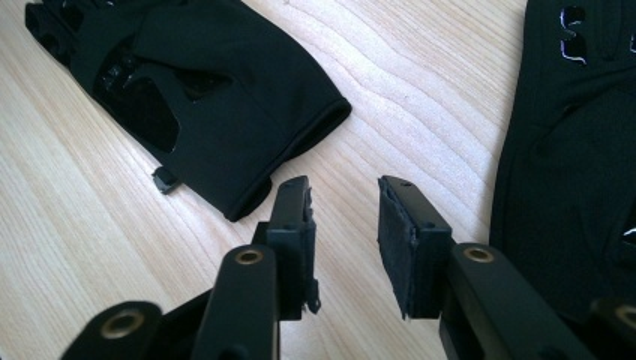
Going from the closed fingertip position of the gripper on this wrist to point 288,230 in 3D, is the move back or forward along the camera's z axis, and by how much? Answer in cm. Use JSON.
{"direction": "back", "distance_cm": 3.6}

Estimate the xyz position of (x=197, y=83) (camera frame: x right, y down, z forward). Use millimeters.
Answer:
(-64, -51, 173)

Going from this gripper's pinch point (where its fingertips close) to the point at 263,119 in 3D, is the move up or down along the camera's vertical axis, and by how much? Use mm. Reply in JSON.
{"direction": "up", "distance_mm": 37}

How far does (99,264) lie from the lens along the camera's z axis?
16.6cm

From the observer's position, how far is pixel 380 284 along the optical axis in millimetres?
152

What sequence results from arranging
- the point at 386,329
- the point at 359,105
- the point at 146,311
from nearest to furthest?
the point at 146,311, the point at 386,329, the point at 359,105

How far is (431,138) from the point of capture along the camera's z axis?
166mm

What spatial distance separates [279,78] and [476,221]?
0.397ft

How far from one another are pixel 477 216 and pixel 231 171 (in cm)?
12.1

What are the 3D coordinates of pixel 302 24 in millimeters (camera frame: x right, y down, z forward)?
(-9, -90, 188)

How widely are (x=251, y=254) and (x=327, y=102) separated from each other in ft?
0.36

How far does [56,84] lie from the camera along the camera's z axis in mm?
194

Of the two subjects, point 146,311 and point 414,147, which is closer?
point 146,311

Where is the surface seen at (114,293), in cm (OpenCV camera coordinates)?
(-10.2, 5.7, 16.2)

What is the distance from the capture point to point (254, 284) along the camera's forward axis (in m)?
0.06

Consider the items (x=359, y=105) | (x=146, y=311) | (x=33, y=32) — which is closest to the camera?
(x=146, y=311)

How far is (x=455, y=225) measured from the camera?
0.15 m

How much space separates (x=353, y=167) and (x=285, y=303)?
3.84 inches

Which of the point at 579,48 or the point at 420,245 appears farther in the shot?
the point at 579,48

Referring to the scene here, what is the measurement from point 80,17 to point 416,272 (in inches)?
8.92

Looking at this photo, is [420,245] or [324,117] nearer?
[420,245]

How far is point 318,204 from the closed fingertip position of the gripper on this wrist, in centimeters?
5.2

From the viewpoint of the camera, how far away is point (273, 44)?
17.7cm

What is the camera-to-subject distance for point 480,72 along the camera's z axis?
0.17 metres

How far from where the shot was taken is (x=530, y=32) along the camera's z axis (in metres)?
0.16

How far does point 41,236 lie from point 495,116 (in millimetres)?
246

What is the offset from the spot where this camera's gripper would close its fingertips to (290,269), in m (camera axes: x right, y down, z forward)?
(-0.015, 0.015, -0.035)
